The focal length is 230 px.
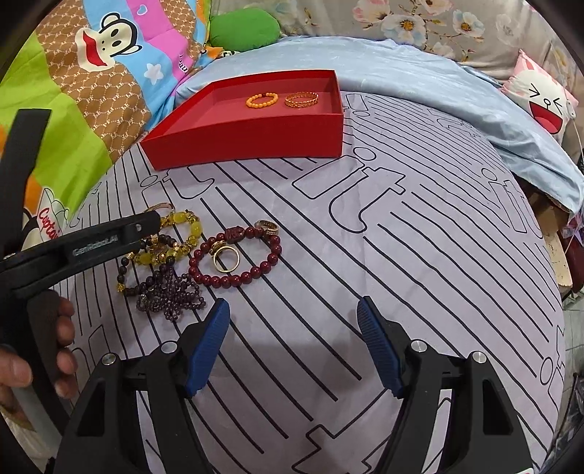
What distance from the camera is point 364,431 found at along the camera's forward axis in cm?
9.1

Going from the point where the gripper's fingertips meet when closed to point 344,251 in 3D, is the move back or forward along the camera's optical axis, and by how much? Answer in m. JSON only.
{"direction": "forward", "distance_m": 0.031}

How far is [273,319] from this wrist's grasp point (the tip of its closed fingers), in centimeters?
1.9

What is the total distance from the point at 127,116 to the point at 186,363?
0.479 metres

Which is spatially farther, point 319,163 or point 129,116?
point 129,116

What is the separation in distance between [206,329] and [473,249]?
201 millimetres

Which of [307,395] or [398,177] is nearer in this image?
[307,395]

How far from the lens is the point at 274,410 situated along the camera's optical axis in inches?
4.12

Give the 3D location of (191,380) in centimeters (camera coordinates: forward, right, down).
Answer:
(6.2, -3.5, 4.6)

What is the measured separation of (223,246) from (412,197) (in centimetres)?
16.8

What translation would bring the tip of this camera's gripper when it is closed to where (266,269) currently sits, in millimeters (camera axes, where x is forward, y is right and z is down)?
(25, -19, -20)

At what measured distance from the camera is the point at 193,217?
0.185 meters

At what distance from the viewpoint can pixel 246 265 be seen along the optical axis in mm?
162

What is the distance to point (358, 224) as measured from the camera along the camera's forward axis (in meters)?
0.171

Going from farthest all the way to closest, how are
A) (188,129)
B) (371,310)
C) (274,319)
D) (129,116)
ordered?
1. (129,116)
2. (188,129)
3. (274,319)
4. (371,310)

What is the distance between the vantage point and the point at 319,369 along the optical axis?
0.384 feet

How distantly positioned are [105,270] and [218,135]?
0.183 meters

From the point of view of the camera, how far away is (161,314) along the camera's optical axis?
0.143 m

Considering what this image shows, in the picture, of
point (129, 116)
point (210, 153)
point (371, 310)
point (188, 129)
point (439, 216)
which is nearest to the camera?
point (371, 310)

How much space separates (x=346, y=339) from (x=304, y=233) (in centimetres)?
8.4

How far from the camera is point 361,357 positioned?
11.8 cm

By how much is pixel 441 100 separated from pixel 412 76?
0.393ft

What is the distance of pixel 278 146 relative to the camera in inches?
8.41

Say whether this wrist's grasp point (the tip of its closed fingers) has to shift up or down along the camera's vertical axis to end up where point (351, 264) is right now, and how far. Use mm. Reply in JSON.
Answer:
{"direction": "up", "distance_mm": 23}

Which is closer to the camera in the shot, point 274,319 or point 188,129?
point 274,319

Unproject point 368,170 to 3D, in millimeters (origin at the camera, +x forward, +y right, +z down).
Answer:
(206, 74, -74)

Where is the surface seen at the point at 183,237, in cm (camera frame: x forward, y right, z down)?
(18.2, -9.6, -0.7)
